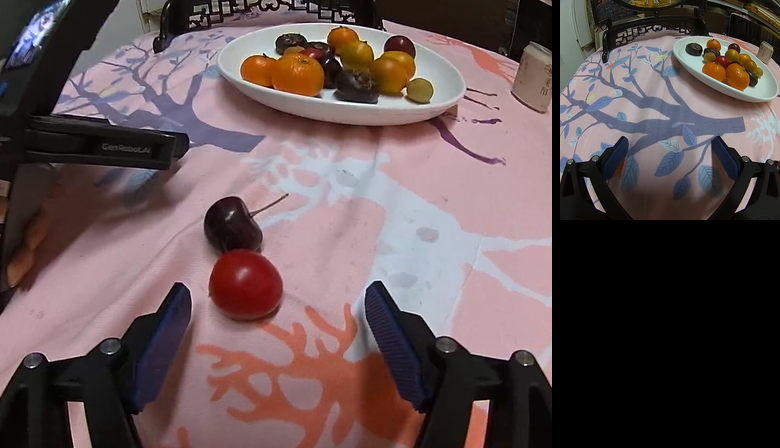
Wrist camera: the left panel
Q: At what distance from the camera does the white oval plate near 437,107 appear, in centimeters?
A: 18.8 centimeters
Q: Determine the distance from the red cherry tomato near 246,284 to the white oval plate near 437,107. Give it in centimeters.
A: 18.9 centimeters
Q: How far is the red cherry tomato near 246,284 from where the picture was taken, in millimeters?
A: 120 millimeters
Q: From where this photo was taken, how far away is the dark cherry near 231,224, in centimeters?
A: 14.2 centimeters
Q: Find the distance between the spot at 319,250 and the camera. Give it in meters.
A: 0.157 meters
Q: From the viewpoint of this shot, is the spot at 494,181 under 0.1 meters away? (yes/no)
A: No
